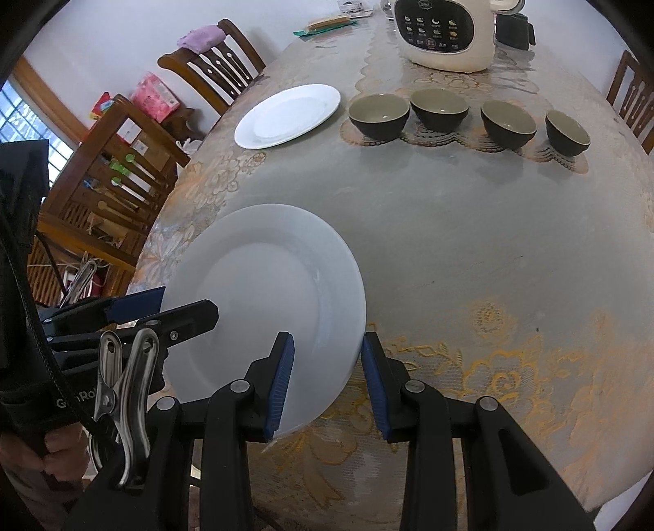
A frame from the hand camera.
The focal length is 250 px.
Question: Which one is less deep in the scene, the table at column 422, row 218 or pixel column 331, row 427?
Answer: Comparing the table at column 422, row 218 with pixel column 331, row 427, the nearer to the camera is pixel column 331, row 427.

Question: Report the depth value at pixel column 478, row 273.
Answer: Measured from the camera, pixel column 478, row 273 is 5.9 inches away.

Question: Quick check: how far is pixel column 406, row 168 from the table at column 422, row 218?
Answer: Measured point to point, pixel column 406, row 168 and the table at column 422, row 218 are 2.2 inches apart.

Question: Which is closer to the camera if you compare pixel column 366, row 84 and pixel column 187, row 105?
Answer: Of pixel column 366, row 84 and pixel column 187, row 105, the one in front from the camera's view is pixel column 366, row 84.

